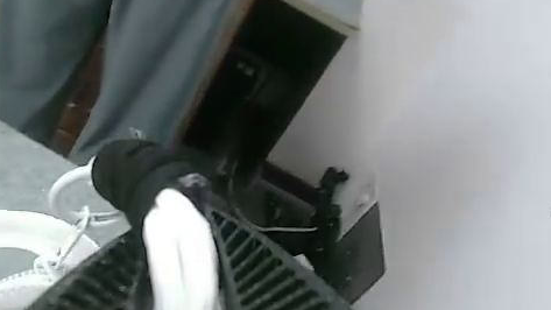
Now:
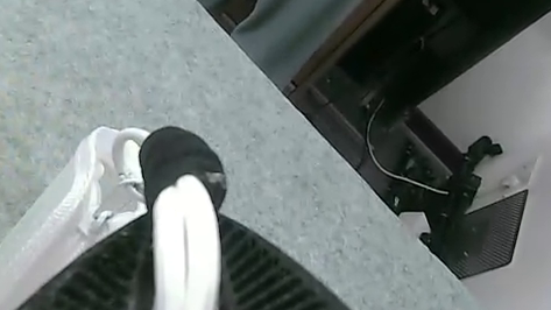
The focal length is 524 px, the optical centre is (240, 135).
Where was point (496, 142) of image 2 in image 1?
[341, 170]
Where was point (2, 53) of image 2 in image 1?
out of view
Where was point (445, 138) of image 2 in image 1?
[299, 179]
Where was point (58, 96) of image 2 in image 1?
out of view
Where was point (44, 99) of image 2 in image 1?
out of view
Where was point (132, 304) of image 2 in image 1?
on the gripper
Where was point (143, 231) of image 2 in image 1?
on the gripper
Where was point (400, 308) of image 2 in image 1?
out of view
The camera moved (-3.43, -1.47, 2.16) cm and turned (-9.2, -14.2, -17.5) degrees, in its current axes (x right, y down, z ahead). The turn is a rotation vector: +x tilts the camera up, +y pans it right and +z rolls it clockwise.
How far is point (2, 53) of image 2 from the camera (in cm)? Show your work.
In image 1: out of view, so can't triangulate
Estimated depth ≈ 39.3 cm
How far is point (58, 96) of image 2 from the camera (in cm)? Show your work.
In image 1: out of view, so can't triangulate
Estimated depth ≈ 39.7 cm
